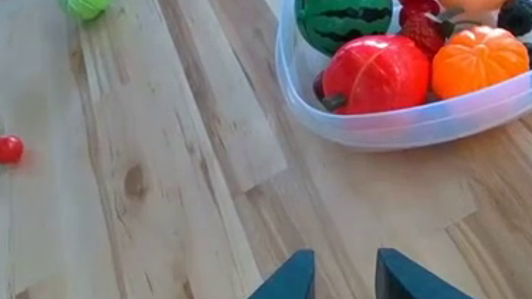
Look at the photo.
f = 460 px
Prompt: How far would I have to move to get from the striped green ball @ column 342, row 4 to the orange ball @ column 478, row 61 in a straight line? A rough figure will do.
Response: Looks like 9 cm.

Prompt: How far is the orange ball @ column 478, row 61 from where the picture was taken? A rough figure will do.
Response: Maybe 26 cm.

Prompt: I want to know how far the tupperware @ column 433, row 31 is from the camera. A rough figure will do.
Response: I'd say 28 cm.

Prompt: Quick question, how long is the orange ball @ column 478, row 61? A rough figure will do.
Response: About 5 cm, I think.

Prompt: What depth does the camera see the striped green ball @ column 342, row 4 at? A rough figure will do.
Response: Somewhere near 29 cm.

